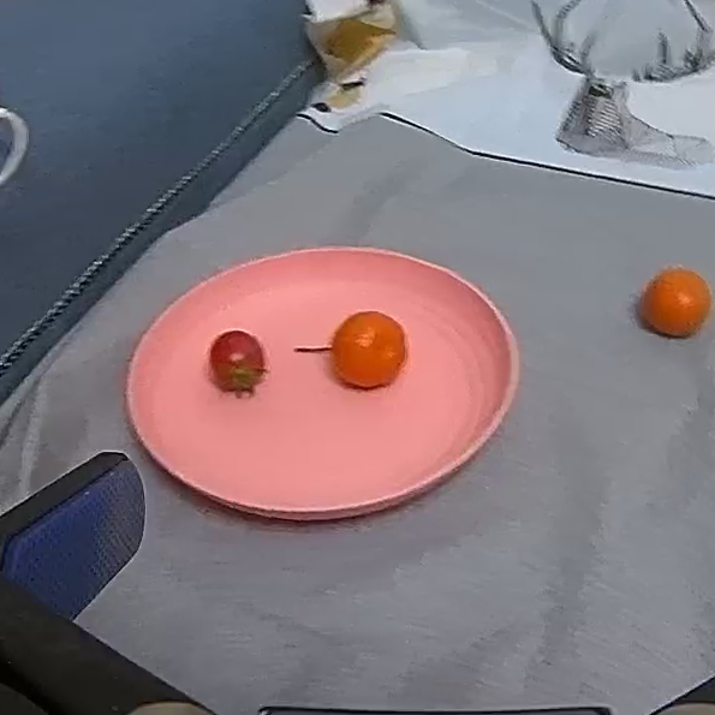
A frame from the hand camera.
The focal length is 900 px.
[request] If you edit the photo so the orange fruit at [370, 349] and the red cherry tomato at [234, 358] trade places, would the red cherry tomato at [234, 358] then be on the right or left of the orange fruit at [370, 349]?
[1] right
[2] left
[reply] [1]
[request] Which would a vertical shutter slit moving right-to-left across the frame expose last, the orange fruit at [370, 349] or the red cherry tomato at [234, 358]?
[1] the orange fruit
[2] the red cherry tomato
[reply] [2]
